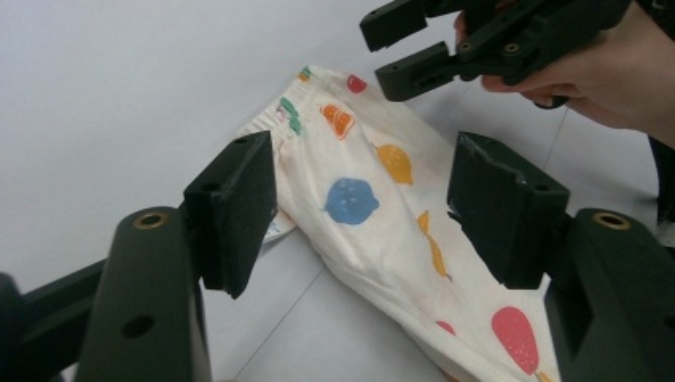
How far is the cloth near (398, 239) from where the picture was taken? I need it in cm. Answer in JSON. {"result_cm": 18.9}
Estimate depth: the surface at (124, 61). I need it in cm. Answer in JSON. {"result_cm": 22.8}
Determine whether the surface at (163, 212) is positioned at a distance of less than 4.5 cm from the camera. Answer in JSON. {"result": false}
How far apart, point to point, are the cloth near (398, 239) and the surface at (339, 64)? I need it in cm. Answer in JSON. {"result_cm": 16.8}
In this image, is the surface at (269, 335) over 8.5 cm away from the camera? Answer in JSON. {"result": true}
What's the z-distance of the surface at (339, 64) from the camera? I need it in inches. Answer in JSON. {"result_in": 11.3}
